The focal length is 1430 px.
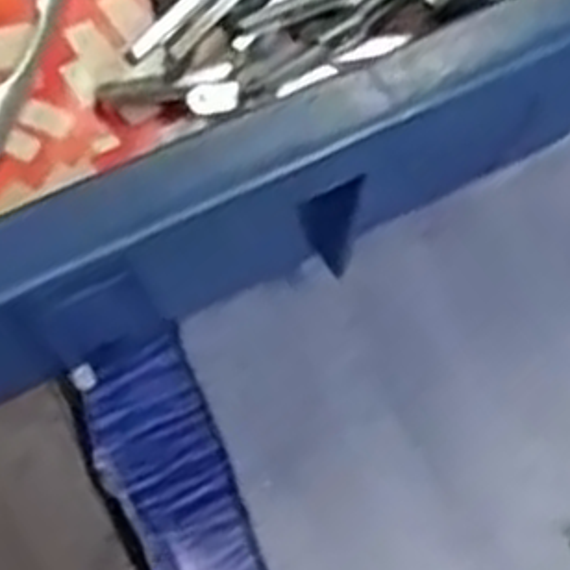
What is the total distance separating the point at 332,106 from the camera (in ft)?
0.771

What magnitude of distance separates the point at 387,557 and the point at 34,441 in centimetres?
7.3

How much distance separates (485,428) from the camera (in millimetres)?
289

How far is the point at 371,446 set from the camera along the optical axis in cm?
28.6

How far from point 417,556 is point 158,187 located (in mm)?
96

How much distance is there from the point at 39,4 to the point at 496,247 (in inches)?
4.63

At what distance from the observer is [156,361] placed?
29.2 centimetres

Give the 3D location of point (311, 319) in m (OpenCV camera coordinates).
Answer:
(0.005, 0.007, 0.297)

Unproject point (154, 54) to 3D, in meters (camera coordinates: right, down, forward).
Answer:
(-0.029, -0.050, 0.310)

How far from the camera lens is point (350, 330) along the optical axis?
11.66 inches

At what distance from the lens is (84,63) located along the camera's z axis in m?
0.321

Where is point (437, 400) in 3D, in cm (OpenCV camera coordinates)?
(3.1, 2.3, 29.1)

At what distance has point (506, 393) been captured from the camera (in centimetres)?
29.3

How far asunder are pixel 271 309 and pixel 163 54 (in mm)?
62

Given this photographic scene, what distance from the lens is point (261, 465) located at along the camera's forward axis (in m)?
0.283

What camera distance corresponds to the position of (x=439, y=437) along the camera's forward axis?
28.8 centimetres

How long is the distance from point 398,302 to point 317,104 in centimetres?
7.5
